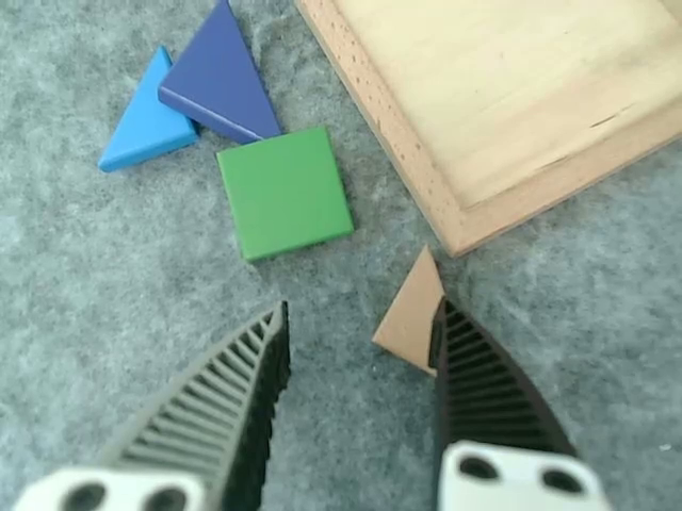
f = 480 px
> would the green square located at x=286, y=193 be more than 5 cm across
nope
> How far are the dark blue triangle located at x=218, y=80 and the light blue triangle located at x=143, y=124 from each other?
2.7 cm
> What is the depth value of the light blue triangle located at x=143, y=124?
14.8 cm
